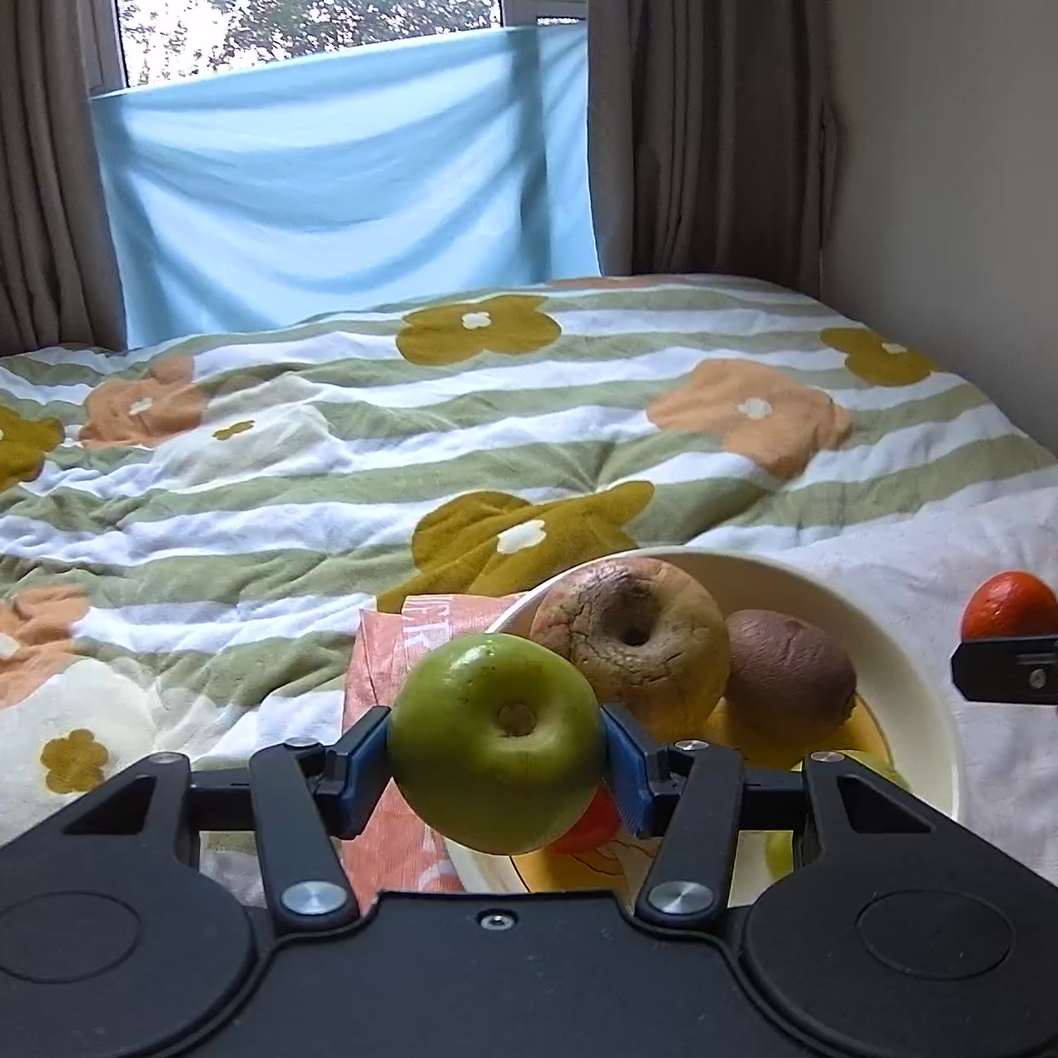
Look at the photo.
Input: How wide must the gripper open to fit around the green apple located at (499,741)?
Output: approx. 0.048 m
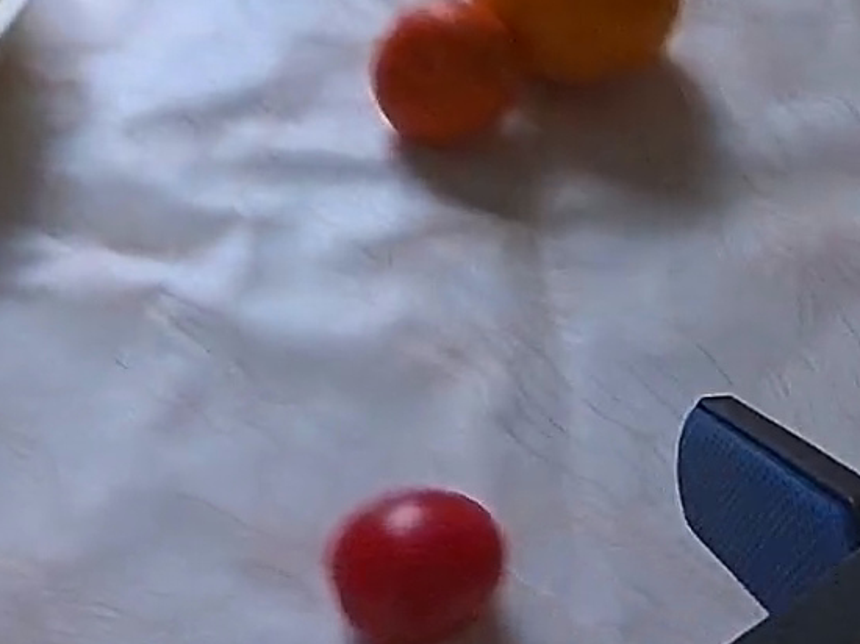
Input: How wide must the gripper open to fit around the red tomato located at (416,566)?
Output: approx. 0.034 m
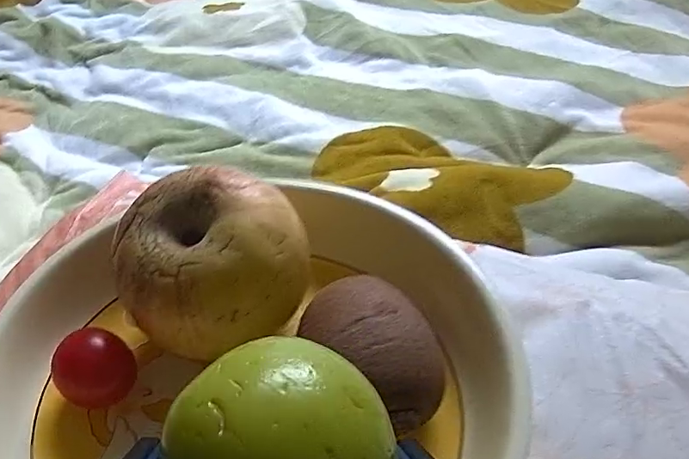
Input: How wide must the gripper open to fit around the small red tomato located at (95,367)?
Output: approx. 0.033 m
